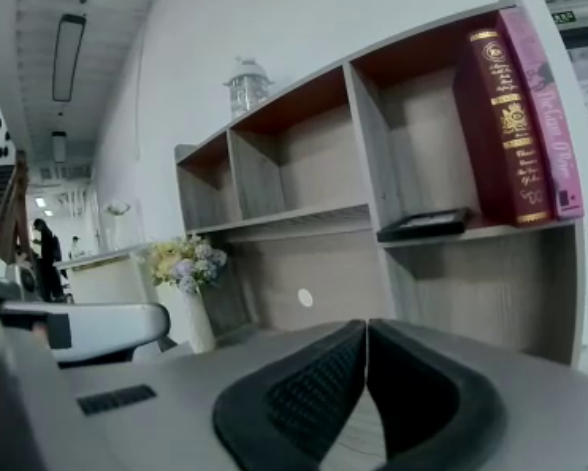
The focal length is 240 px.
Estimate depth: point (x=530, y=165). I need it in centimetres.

It's 14.9 cm away.

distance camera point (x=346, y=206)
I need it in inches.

Estimated at 13.5 in.

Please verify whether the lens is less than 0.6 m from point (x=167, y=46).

nope

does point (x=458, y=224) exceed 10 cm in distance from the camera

yep

